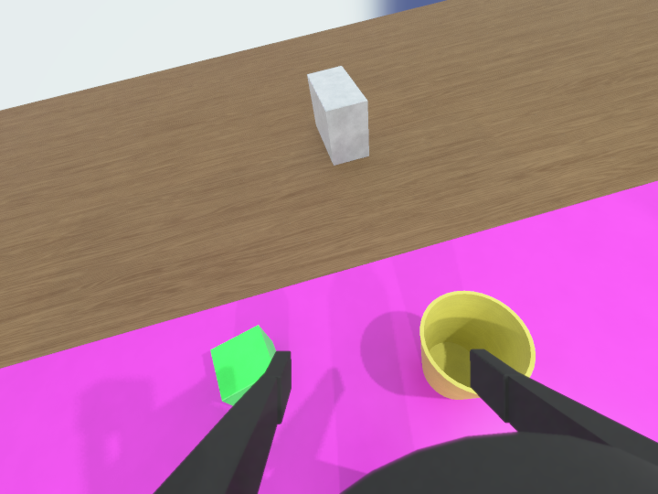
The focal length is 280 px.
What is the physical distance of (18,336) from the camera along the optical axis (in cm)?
146.2

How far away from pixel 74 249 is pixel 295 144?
64.16 inches

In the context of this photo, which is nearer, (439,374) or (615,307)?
(439,374)

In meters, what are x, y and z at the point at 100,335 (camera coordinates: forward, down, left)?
(1.400, 0.434, 1.123)

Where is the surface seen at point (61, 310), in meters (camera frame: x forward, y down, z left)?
(1.525, 0.341, 1.434)

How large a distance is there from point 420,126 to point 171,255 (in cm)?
191.4

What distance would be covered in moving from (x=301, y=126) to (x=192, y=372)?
2315 millimetres

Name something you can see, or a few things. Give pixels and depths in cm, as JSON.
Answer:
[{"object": "cup", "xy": [466, 331], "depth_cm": 28.1}, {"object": "block", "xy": [241, 362], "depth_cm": 27.3}]

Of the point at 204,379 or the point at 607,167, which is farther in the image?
the point at 607,167

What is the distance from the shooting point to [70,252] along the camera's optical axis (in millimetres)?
1796

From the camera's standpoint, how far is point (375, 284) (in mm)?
363

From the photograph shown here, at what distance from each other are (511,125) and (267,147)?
69.49 inches

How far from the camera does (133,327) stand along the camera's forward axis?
4.603 ft

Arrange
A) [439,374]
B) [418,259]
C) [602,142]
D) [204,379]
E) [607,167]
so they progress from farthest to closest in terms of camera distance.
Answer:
[602,142] → [607,167] → [418,259] → [204,379] → [439,374]

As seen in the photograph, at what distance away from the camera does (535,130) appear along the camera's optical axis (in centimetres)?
190.8

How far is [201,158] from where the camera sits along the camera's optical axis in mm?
2251

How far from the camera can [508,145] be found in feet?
6.06

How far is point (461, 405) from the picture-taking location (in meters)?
0.27
